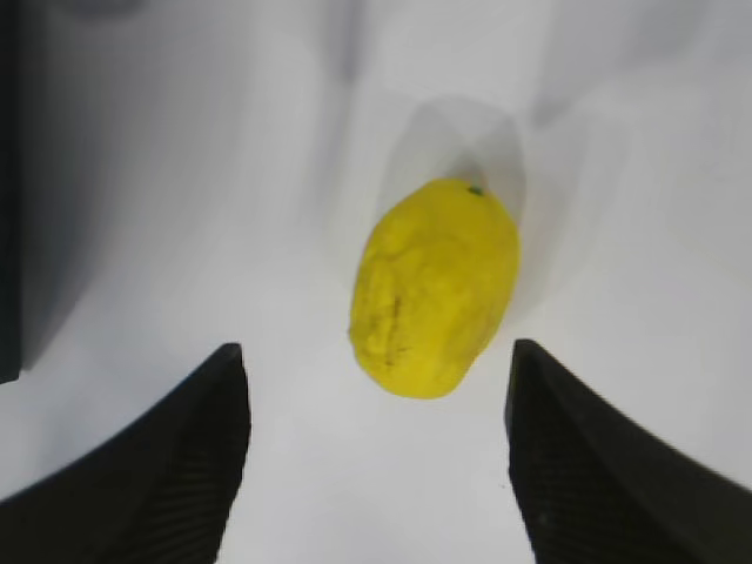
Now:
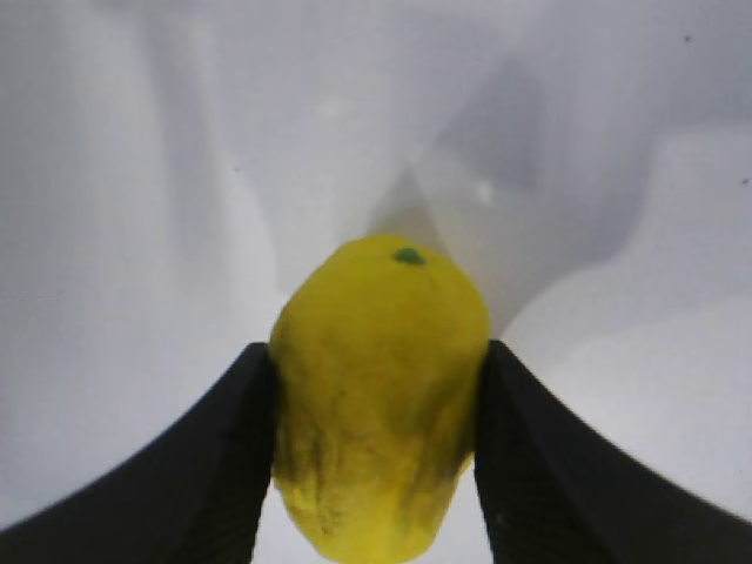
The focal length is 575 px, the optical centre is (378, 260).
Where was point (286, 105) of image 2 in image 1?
[406, 89]
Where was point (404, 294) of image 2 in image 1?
[474, 211]
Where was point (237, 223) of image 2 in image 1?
[352, 167]
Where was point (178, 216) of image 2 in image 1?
[310, 156]
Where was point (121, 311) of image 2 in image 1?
[249, 220]
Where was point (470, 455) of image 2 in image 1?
[494, 329]
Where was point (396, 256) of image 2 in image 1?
[469, 189]
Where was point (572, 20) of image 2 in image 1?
[608, 64]
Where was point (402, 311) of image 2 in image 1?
[471, 221]
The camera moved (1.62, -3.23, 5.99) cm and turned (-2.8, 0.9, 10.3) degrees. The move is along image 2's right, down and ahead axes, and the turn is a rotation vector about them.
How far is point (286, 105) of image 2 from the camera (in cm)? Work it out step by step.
In image 1: (406, 89)
Lens distortion: small
With the camera's turn undone = (406, 89) rotated by (2.8, -0.9, -10.3) degrees = (363, 57)
Disparity in x = 363 - 286 = 77 px
Pixels from centre = 363 - 378 = -15 px
Depth = (focal length * move right - pixels from centre * move ahead) / disparity = (575 * 1.62 - (-15) * 5.99) / 77 = (931.5 - (-89.85)) / 77 = 1021.35 / 77 = 13.3 cm
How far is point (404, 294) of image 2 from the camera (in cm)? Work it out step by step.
In image 1: (474, 211)
Lens distortion: small
With the camera's turn undone = (474, 211) rotated by (2.8, -0.9, -10.3) degrees = (452, 167)
Disparity in y = 167 - 294 = -127 px
Pixels from centre = 167 - 260 = -93 px
Depth = (focal length * move down - pixels from centre * move ahead) / disparity = (575 * (-3.23) - (-93) * 5.99) / (-127) = (-1857.25 - (-557.07)) / (-127) = -1300.18 / (-127) = 10.2 cm
